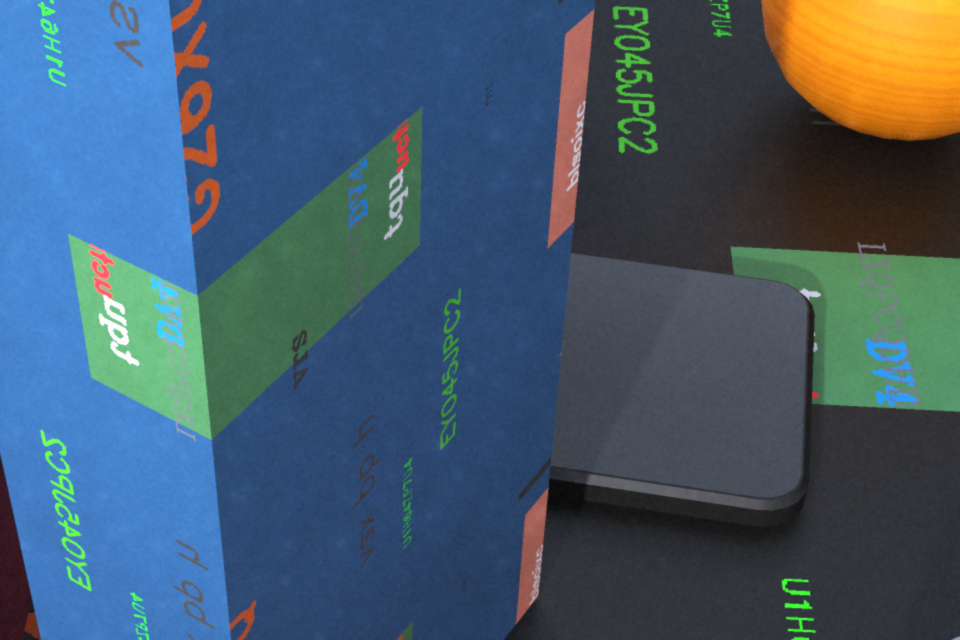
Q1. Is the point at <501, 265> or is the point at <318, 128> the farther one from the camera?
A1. The point at <501, 265>

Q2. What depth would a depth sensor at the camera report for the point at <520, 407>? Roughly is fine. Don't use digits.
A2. Two hundred eighty-four millimetres

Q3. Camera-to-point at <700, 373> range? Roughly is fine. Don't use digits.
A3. Three hundred seventy-four millimetres

